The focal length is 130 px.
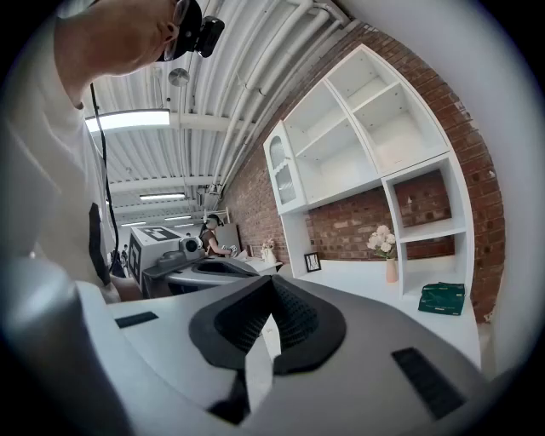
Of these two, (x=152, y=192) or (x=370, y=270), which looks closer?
(x=370, y=270)

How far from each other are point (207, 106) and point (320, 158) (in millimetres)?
1791

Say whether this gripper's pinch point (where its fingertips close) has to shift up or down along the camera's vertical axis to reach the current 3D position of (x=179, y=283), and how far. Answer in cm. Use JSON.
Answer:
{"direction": "down", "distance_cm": 2.2}

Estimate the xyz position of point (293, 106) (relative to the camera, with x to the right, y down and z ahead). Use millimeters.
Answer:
(223, -1124, 1125)

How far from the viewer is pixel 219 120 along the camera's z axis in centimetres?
160.1

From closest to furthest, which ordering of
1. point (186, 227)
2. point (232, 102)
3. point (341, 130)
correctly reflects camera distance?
point (341, 130) < point (232, 102) < point (186, 227)

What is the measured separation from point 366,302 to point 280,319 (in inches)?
2.64

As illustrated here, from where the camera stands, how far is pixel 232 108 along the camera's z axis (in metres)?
1.556

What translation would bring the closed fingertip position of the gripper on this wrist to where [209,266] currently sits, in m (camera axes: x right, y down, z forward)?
(-0.076, 0.018, 0.050)

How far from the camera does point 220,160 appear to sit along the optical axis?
2139 millimetres

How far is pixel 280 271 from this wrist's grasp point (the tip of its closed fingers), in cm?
136.6

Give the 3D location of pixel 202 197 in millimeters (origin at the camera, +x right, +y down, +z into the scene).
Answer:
(-2151, -508, 3682)

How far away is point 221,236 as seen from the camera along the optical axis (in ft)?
8.840

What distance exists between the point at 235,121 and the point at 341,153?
1344 mm

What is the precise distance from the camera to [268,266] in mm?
1501

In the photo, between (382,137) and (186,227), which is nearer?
(382,137)

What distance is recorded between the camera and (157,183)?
2592mm

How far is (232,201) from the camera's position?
3.199 m

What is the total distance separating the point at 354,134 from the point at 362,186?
340 millimetres

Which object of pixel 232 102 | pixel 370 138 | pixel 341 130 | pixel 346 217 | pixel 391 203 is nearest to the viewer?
pixel 391 203

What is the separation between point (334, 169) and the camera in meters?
0.815

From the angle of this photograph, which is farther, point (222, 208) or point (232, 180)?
point (222, 208)

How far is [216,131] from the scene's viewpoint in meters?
1.920

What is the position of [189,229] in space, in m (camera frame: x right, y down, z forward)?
(-2.620, 0.503, 3.680)

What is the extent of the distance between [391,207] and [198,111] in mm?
2320

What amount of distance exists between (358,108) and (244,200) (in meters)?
2.243

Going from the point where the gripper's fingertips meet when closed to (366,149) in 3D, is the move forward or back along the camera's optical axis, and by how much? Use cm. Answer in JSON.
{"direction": "forward", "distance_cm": 32.8}
